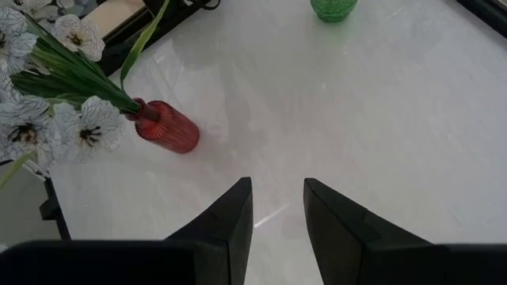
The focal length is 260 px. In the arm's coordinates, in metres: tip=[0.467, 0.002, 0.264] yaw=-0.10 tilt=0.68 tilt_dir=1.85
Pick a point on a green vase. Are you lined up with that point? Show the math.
Green vase: pixel (328, 12)
Spot straight below the gripper: (318, 205)
Gap right in the image ≈ 0.033 m
Gap up in the image ≈ 0.287 m
Image right, in the arm's axes = (cos(yaw), sin(yaw)) = (cos(-0.10), sin(-0.10)) = (0.995, -0.100)
Image up, in the arm's axes = (-sin(yaw), cos(yaw)) = (0.100, 0.995)
Move = gap right × image right + gap up × image up = 0.033 × (0.995, -0.100) + 0.287 × (0.100, 0.995) = (0.062, 0.282) m
Goal = tip + move = (0.467, 0.002) + (0.062, 0.282) = (0.529, 0.284) m
Distance to move = √(0.062² + 0.282²) = 0.289 m
Lined up (within 0.02 m)? 0.289 ≥ 0.02, so no
